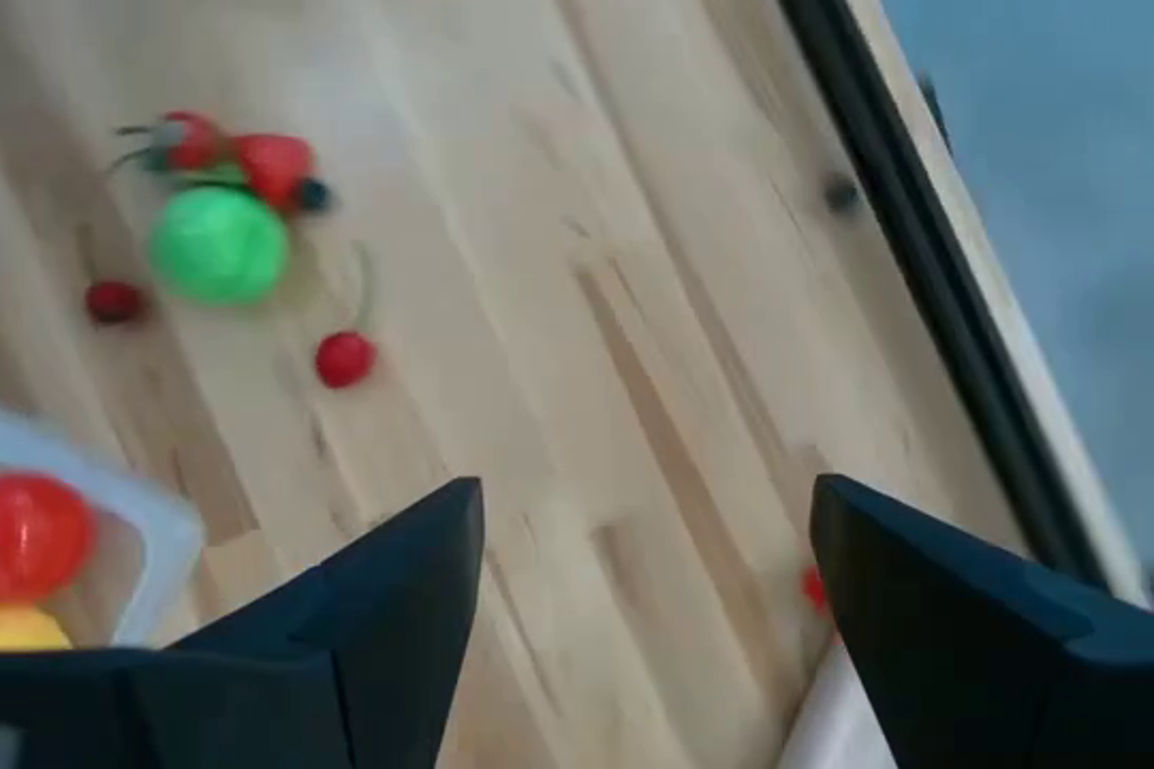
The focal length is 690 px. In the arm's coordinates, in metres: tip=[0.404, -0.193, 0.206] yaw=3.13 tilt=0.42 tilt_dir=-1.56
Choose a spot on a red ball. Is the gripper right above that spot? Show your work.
Red ball: pixel (9, 532)
Going straight down, the gripper lands at: (614, 457)
Offset right in the image: about -0.239 m
Offset up in the image: about -0.030 m
Image right, in the arm's axes = (cos(yaw), sin(yaw)) = (cos(3.13), sin(3.13)) = (-1.000, 0.012)
Image up, in the arm's axes = (-sin(yaw), cos(yaw)) = (-0.012, -1.000)
Move = offset right * image right + offset up * image up = -0.239 * (-1.000, 0.012) + (-0.030) * (-0.012, -1.000) = (0.239, 0.027) m
Goal = tip + move = (0.404, -0.193) + (0.239, 0.027) = (0.643, -0.166) m
Distance to move = sqrt(0.239^2 + 0.027^2) = 0.241 m
Lined up (within 0.02 m)? 0.241 >= 0.02, so no
